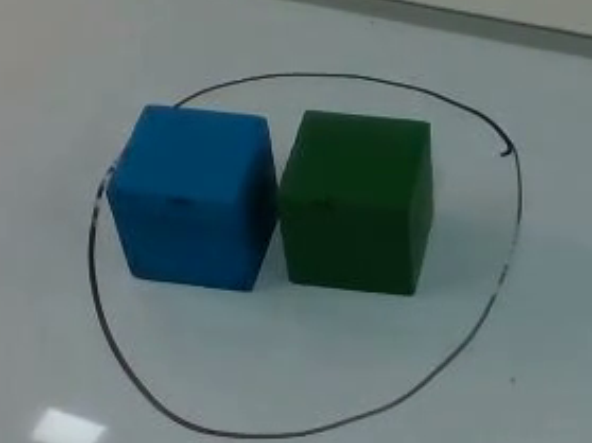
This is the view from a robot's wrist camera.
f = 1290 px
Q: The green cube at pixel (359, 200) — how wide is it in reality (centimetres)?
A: about 6.1 centimetres
